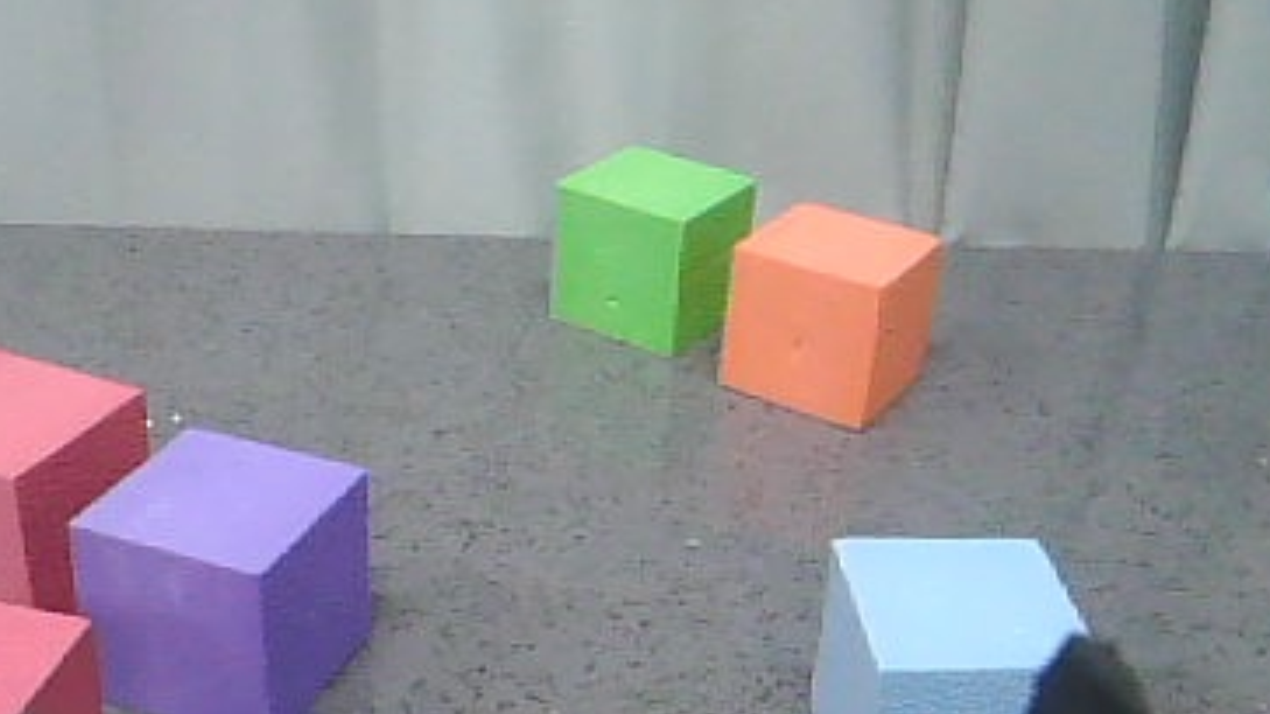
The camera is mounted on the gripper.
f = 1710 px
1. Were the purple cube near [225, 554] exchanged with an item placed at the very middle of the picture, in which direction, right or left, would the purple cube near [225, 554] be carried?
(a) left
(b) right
(b) right
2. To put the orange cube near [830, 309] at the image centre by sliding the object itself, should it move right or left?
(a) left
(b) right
(a) left
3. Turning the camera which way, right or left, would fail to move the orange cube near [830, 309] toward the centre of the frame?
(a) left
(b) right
(a) left
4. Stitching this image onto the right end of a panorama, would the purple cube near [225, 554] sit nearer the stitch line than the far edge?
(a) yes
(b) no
(a) yes
